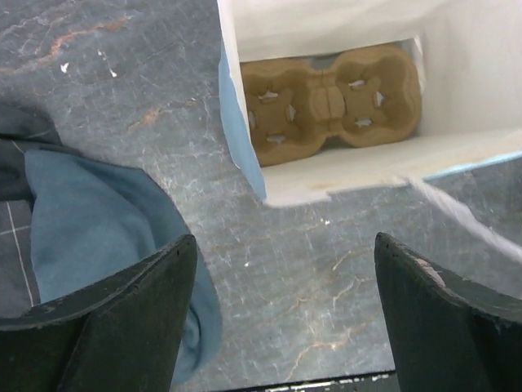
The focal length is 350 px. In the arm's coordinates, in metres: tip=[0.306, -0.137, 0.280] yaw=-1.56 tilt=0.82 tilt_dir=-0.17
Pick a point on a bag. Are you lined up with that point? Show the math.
Bag: at (521, 61)
Where the gripper would land if lowered vertically: (244, 194)
Gap right in the image ~ 0.190 m
Gap up in the image ~ 0.106 m
Image right, in the arm's axes = (cos(yaw), sin(yaw)) = (cos(-1.56), sin(-1.56)) = (0.011, -1.000)
Image up, in the arm's axes = (-sin(yaw), cos(yaw)) = (1.000, 0.011)
Move = gap right * image right + gap up * image up = 0.190 * (0.011, -1.000) + 0.106 * (1.000, 0.011) = (0.108, -0.189) m
New position = tip + move = (0.306, -0.137) + (0.108, -0.189) = (0.414, -0.326) m
Distance to move = sqrt(0.108**2 + (-0.189)**2) = 0.218 m
Lined up (within 0.02 m)? 0.218 >= 0.02, so no
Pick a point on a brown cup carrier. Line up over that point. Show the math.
Brown cup carrier: at (353, 101)
Where the gripper would land if lowered vertically: (244, 194)
Gap right in the image ~ 0.132 m
Gap up in the image ~ 0.109 m
Image right, in the arm's axes = (cos(yaw), sin(yaw)) = (cos(-1.56), sin(-1.56)) = (0.011, -1.000)
Image up, in the arm's axes = (-sin(yaw), cos(yaw)) = (1.000, 0.011)
Move = gap right * image right + gap up * image up = 0.132 * (0.011, -1.000) + 0.109 * (1.000, 0.011) = (0.110, -0.131) m
New position = tip + move = (0.306, -0.137) + (0.110, -0.131) = (0.416, -0.268) m
Distance to move = sqrt(0.110**2 + (-0.131)**2) = 0.171 m
Lined up before moving (within 0.02 m)? 0.171 >= 0.02, so no
